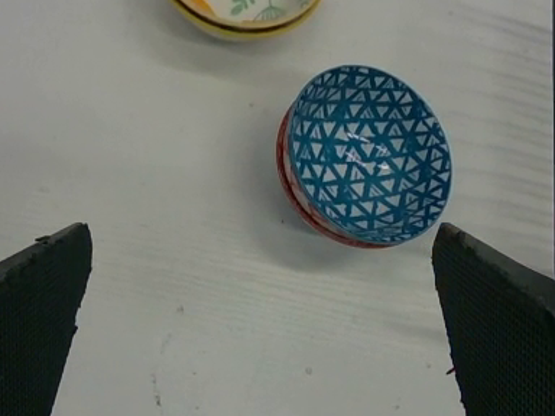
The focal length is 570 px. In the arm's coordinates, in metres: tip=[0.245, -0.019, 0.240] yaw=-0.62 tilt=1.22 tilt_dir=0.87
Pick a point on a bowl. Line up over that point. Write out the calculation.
Bowl: pixel (362, 153)
Going straight down, the gripper lands at: (188, 335)
Gap right in the picture: about 0.113 m
Gap up in the picture: about 0.125 m
Picture right, in the arm's axes = (cos(yaw), sin(yaw)) = (cos(-0.62), sin(-0.62)) = (0.814, -0.581)
Picture up, in the arm's axes = (-sin(yaw), cos(yaw)) = (0.581, 0.814)
Move = gap right * picture right + gap up * picture up = 0.113 * (0.814, -0.581) + 0.125 * (0.581, 0.814) = (0.165, 0.036) m
Goal = tip + move = (0.245, -0.019) + (0.165, 0.036) = (0.410, 0.017) m
Distance to move = sqrt(0.165^2 + 0.036^2) = 0.169 m
Lined up to begin with (within 0.02 m)? 0.169 >= 0.02, so no
